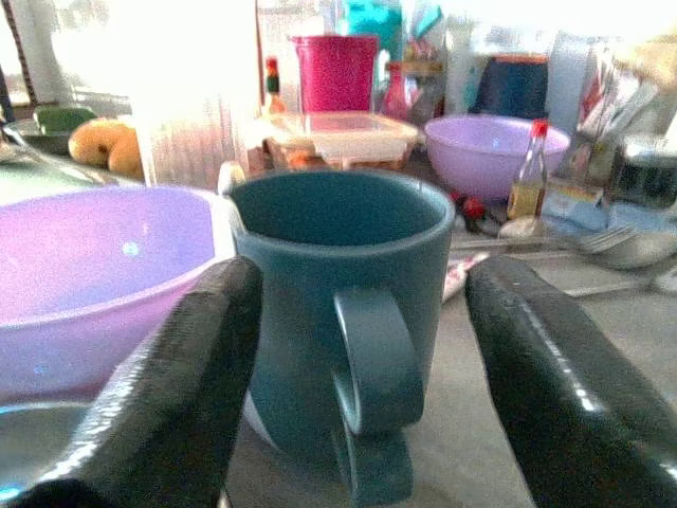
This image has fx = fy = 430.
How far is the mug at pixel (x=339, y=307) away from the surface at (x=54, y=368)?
Straight line: 10.2 centimetres.
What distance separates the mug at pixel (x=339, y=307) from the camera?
Maybe 10.4 centimetres.
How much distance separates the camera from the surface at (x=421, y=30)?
Approximately 52.4 centimetres.
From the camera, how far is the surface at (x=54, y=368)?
The camera is 13.9 centimetres from the surface at (x=54, y=368).
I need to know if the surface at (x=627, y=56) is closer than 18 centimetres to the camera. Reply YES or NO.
NO.
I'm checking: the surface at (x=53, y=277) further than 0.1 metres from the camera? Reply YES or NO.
YES.
